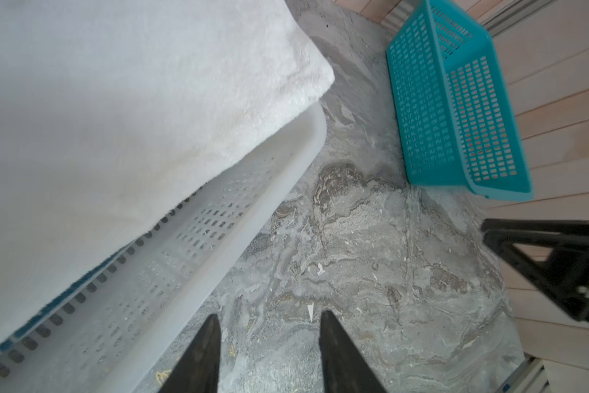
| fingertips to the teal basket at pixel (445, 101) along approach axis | 32.4cm |
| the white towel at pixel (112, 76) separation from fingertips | 18.5cm |
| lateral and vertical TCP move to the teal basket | 27.5cm right, 2.5cm up |
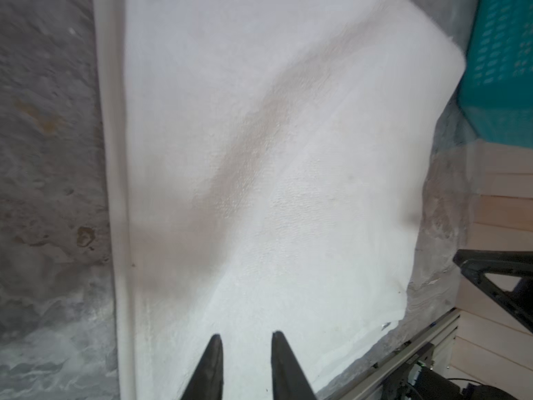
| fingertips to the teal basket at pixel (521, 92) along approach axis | 24.3cm |
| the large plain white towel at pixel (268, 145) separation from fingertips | 10.0cm |
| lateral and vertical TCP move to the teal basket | 33.3cm right, 8.4cm up |
